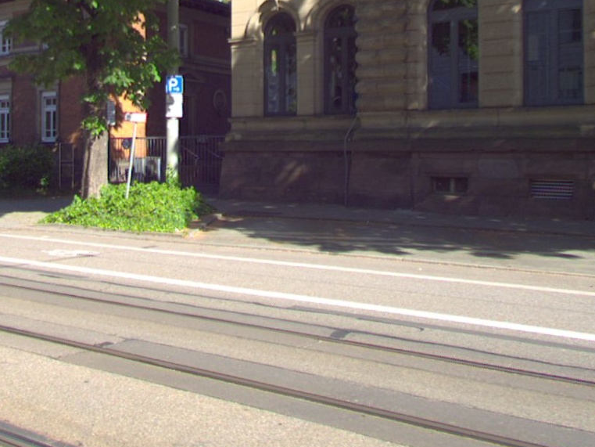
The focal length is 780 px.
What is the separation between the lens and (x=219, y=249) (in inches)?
529

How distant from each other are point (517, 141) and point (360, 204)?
401 cm

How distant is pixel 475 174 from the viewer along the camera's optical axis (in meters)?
18.5

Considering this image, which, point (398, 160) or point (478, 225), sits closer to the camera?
point (478, 225)

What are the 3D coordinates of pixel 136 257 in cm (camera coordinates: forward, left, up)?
(1159, 242, -51)

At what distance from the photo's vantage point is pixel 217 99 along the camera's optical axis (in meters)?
32.0

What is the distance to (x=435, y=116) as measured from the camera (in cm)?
1901

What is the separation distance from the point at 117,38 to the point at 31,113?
469 inches

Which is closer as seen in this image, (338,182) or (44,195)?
(338,182)

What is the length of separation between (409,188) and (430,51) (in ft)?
11.0

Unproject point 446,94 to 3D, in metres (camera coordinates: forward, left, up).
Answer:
(20.82, -3.81, 3.30)

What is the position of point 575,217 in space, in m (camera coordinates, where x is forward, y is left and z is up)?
(17.43, -5.74, 0.18)

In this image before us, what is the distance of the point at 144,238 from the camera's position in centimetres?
1474

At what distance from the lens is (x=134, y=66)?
16.6 metres

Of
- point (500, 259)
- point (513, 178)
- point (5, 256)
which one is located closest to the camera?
point (5, 256)

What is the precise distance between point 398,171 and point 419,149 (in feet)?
2.35

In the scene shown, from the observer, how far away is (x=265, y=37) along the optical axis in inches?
888

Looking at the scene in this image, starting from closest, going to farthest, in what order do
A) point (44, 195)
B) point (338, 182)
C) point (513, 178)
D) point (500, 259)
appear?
point (500, 259) → point (513, 178) → point (338, 182) → point (44, 195)

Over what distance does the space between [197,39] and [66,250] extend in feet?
64.2

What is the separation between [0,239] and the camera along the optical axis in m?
13.9

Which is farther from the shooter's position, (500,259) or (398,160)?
(398,160)

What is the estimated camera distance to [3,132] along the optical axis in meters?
28.4

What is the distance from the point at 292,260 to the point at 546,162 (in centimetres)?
812
